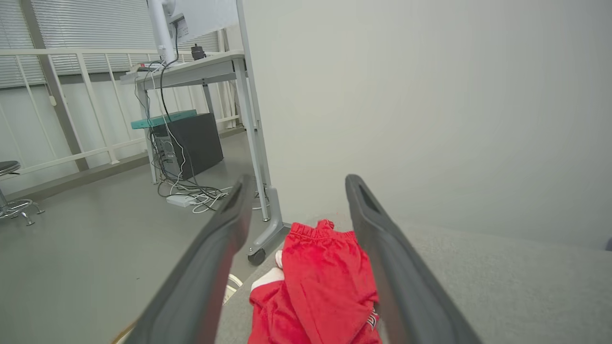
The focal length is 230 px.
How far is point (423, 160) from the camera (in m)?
0.620
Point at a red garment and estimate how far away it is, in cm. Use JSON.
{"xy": [313, 306], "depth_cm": 22.5}
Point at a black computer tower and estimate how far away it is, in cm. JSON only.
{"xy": [194, 129], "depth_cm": 171.2}
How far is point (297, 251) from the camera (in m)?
0.314
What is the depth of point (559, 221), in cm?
51.2
